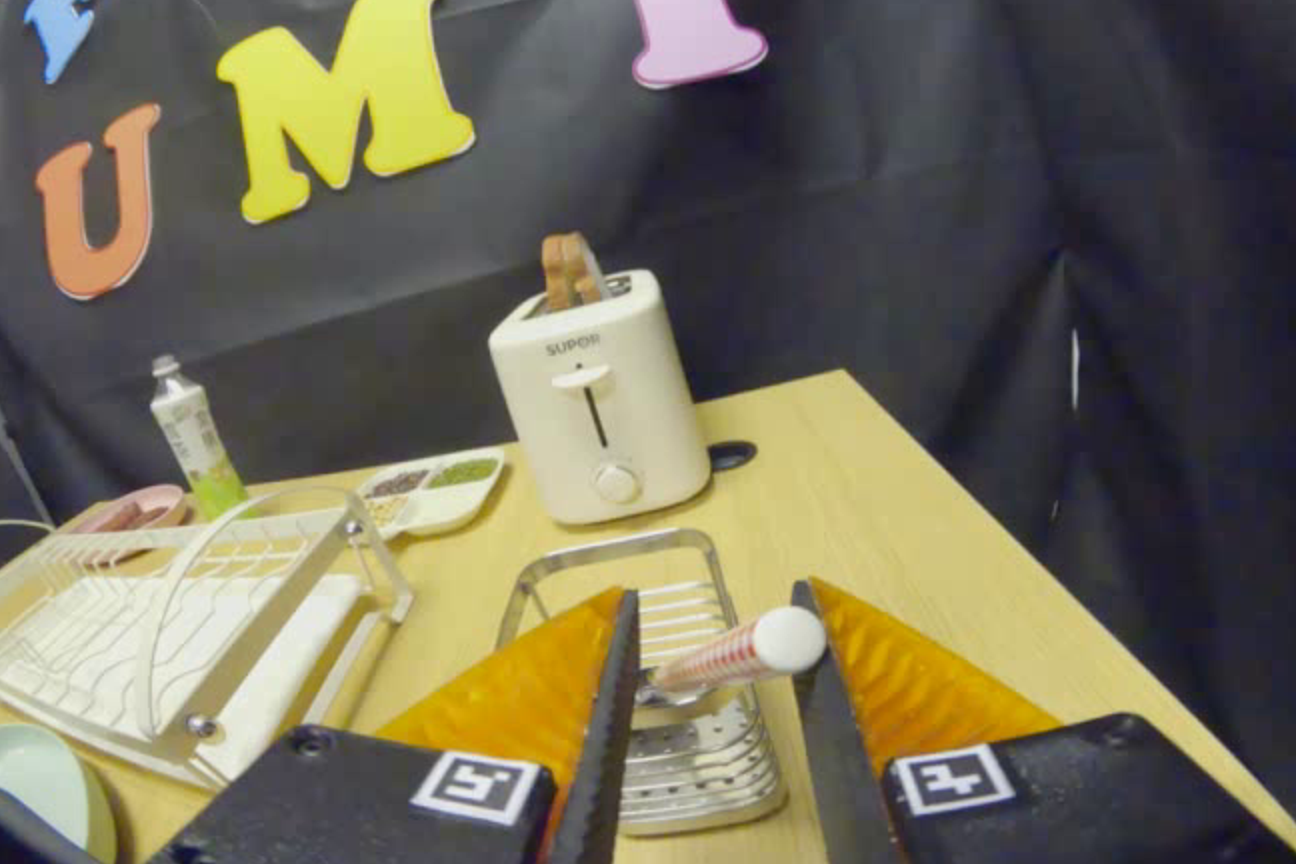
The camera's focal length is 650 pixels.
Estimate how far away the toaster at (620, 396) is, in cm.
45.1
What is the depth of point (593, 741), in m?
0.079
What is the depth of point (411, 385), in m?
0.741
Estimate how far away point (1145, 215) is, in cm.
57.8
